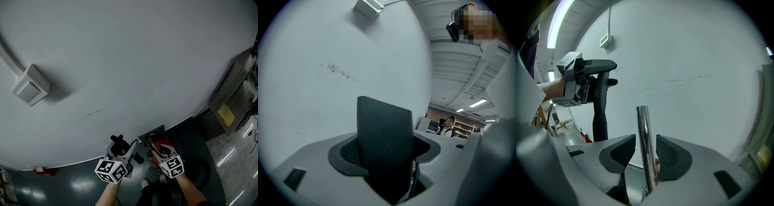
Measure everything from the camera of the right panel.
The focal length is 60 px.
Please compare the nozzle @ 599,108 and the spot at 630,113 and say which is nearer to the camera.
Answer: nozzle @ 599,108
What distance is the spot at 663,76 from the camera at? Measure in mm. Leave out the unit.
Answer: 250
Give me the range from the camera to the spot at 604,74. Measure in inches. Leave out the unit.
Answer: 5.4
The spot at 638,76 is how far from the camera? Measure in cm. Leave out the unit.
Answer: 28.7
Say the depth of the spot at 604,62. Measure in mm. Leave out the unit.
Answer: 114
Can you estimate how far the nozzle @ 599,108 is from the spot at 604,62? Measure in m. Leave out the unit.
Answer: 0.113
